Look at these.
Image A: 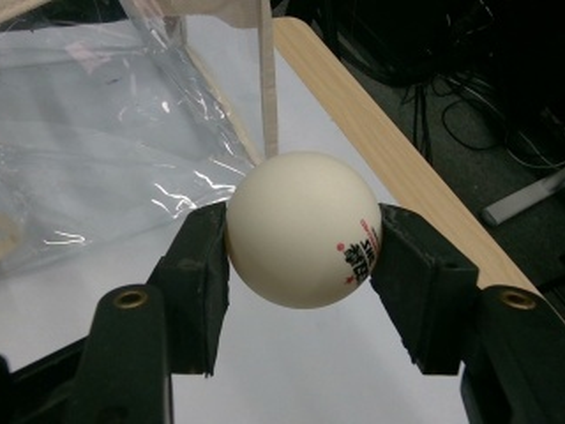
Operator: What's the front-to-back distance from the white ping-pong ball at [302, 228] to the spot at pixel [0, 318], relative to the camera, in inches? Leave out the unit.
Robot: 6.2
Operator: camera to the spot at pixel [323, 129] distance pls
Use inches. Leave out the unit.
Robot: 16.0
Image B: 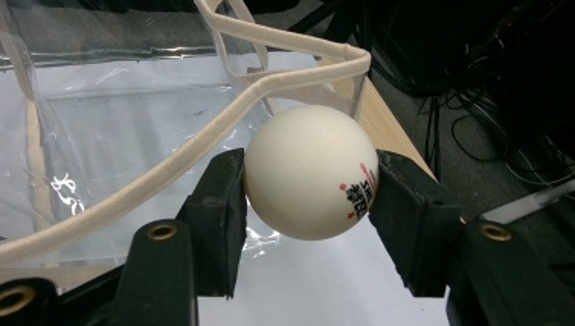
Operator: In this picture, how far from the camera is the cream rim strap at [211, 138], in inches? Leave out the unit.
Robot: 5.5
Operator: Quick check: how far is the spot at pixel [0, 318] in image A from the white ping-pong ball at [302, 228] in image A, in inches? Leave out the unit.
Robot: 9.8
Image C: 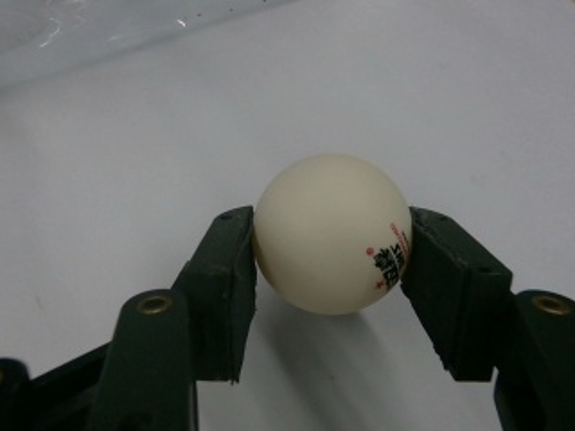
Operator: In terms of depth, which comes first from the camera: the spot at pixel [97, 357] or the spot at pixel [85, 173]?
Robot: spot at pixel [97, 357]
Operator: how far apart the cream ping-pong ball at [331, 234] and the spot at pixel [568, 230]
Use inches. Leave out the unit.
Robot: 4.9
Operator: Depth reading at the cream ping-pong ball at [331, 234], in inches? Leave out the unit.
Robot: 2.9
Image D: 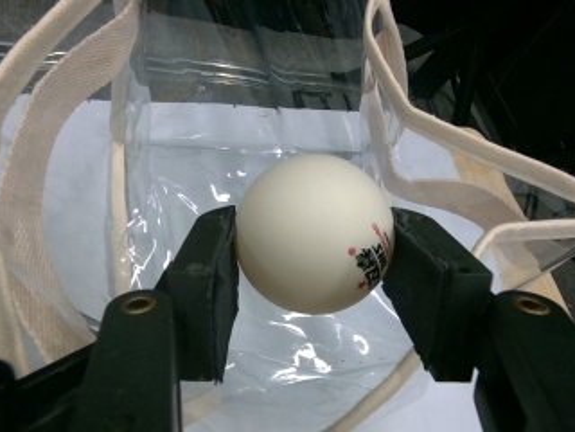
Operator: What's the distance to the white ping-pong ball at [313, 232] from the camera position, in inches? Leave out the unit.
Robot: 3.1
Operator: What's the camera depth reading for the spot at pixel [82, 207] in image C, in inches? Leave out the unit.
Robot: 5.2
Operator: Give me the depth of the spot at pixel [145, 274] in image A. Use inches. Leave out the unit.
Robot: 10.8
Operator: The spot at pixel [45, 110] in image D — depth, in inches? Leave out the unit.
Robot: 6.0
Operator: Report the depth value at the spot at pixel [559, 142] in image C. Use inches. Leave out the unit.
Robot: 6.6
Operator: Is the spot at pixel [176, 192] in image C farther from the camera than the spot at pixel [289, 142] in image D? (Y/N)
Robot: N
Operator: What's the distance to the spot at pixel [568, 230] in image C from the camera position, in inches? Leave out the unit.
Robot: 5.8
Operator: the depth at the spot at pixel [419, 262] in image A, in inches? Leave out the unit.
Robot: 2.9
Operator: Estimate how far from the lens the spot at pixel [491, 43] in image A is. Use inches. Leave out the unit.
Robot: 65.6
